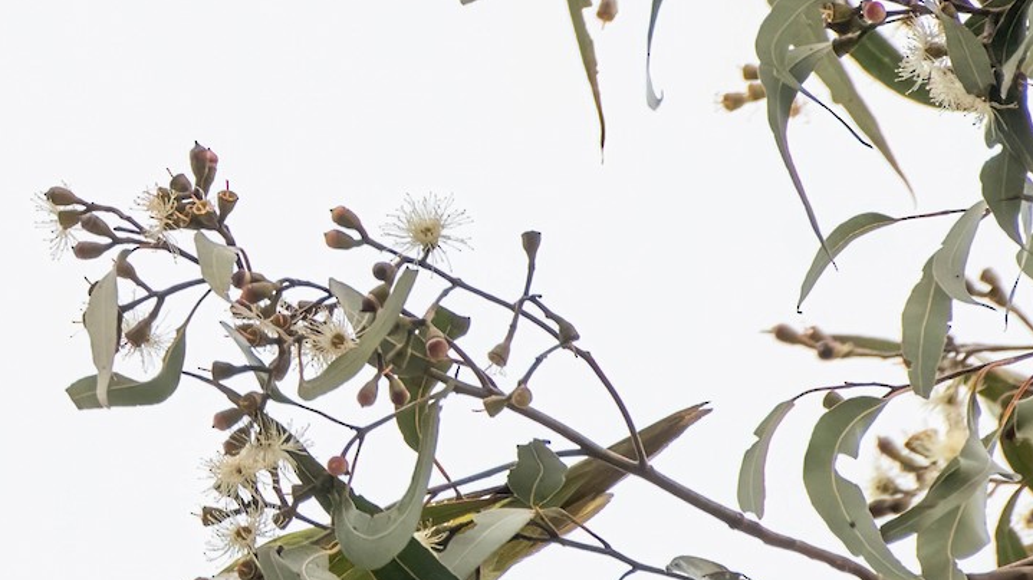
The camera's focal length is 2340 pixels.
The distance from the camera to the cluster of white flowers at 936,69 is 74 centimeters.
